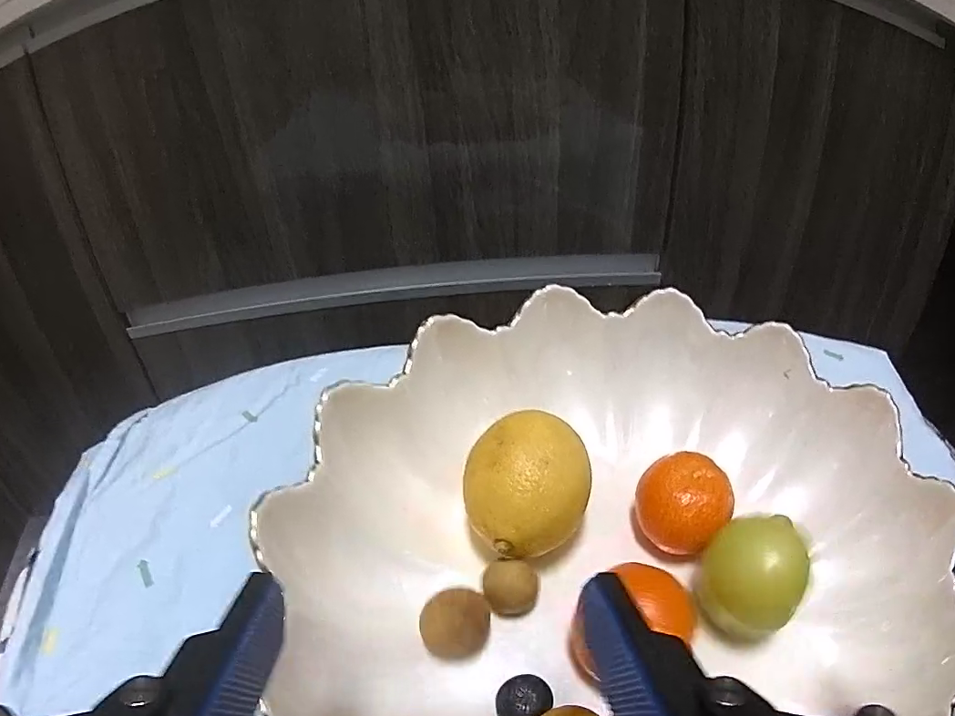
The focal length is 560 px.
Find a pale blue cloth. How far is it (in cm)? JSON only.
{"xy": [165, 510], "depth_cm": 27.3}
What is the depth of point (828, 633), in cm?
18.9
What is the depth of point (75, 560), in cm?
24.9
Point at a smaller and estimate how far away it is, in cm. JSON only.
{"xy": [510, 587], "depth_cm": 20.8}
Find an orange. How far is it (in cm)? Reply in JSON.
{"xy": [683, 503], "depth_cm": 21.3}
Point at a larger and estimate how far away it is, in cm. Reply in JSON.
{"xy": [454, 624], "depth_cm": 19.8}
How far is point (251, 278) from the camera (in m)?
0.526
